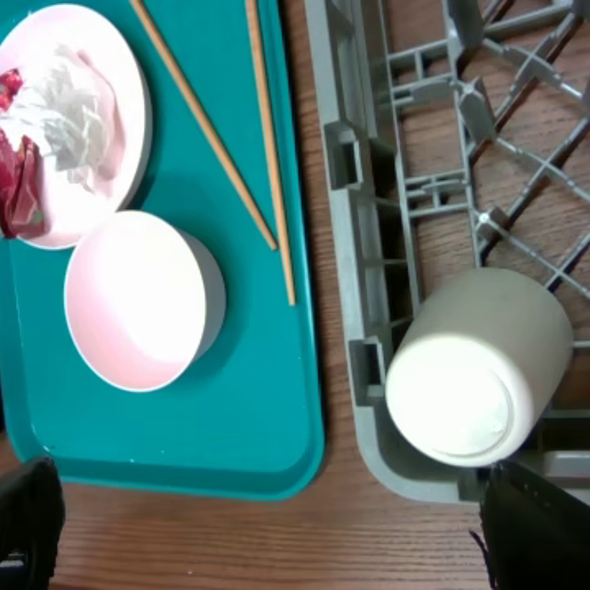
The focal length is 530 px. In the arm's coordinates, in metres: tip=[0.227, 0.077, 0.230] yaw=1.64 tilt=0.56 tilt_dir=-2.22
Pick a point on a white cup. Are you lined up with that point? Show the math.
White cup: at (481, 361)
Spot straight below the gripper: (409, 362)
Error right in the picture ≈ 0.026 m
Error up in the picture ≈ 0.003 m
Picture right, in the arm's axes = (cos(yaw), sin(yaw)) = (cos(1.64), sin(1.64)) = (-0.069, 0.998)
Picture up, in the arm's axes = (-sin(yaw), cos(yaw)) = (-0.998, -0.069)
Move = error right · picture right + error up · picture up = 0.026 · (-0.069, 0.998) + 0.003 · (-0.998, -0.069) = (-0.005, 0.026) m
Goal = tip + move = (0.227, 0.077) + (-0.005, 0.026) = (0.222, 0.103) m
Length of the move = √((-0.005)² + 0.026²) = 0.026 m
Lined up (within 0.02 m)? 0.026 ≥ 0.02, so no
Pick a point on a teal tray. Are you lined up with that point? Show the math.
Teal tray: at (215, 436)
Spot straight below the gripper: (409, 362)
Error right in the picture ≈ -0.159 m
Error up in the picture ≈ -0.090 m
Picture right, in the arm's axes = (cos(yaw), sin(yaw)) = (cos(1.64), sin(1.64)) = (-0.069, 0.998)
Picture up, in the arm's axes = (-sin(yaw), cos(yaw)) = (-0.998, -0.069)
Move = error right · picture right + error up · picture up = -0.159 · (-0.069, 0.998) + (-0.090) · (-0.998, -0.069) = (0.101, -0.152) m
Goal = tip + move = (0.227, 0.077) + (0.101, -0.152) = (0.328, -0.075) m
Length of the move = √(0.101² + (-0.152)²) = 0.182 m
Lined up (within 0.02 m)? 0.182 ≥ 0.02, so no
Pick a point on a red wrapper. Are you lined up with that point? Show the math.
Red wrapper: at (10, 166)
Spot straight below the gripper: (409, 362)
Error right in the picture ≈ -0.338 m
Error up in the picture ≈ 0.112 m
Picture right, in the arm's axes = (cos(yaw), sin(yaw)) = (cos(1.64), sin(1.64)) = (-0.069, 0.998)
Picture up, in the arm's axes = (-sin(yaw), cos(yaw)) = (-0.998, -0.069)
Move = error right · picture right + error up · picture up = -0.338 · (-0.069, 0.998) + 0.112 · (-0.998, -0.069) = (-0.088, -0.345) m
Goal = tip + move = (0.227, 0.077) + (-0.088, -0.345) = (0.139, -0.268) m
Length of the move = √((-0.088)² + (-0.345)²) = 0.356 m
Lined up (within 0.02 m)? 0.356 ≥ 0.02, so no
